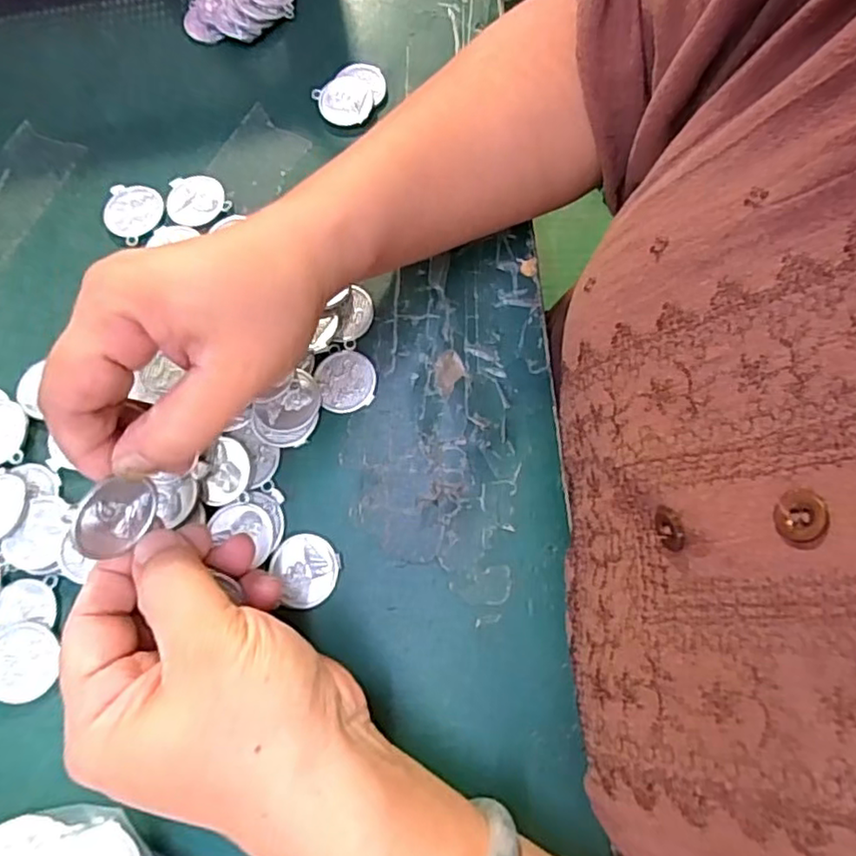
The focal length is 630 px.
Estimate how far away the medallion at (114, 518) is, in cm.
21.5
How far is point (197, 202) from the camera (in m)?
0.327
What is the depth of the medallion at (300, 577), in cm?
26.8
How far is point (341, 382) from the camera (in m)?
0.294
